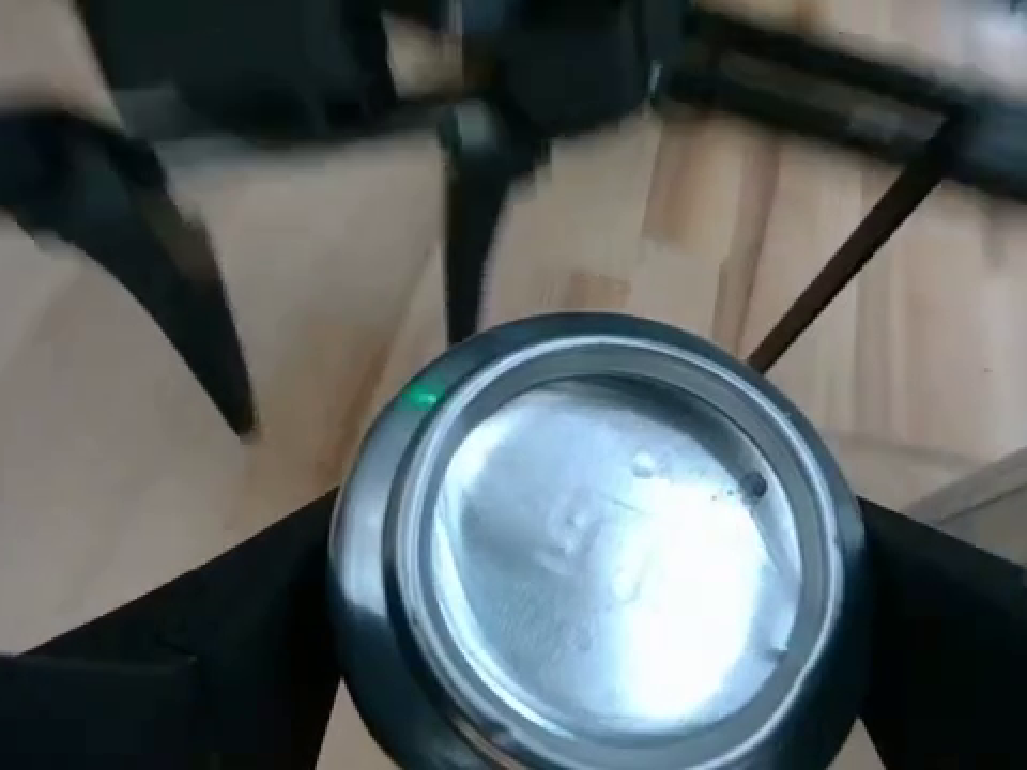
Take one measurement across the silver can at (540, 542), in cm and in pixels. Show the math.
True size ≈ 6.3 cm
Edge pixels: (332, 542), (861, 542)
Size in pixels = 861 − 332 = 529 px
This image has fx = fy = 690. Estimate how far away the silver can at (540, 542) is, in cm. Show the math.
Depth = focal length × true size ÷ size in pixels = 690 × 6.3 ÷ 529 = 8.2 cm
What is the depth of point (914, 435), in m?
0.31
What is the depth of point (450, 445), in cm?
8.1
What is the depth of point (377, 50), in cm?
17.3
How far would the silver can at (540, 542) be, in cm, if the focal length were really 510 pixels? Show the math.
Depth = focal length × true size ÷ size in pixels = 510 × 6.3 ÷ 529 = 6.1 cm
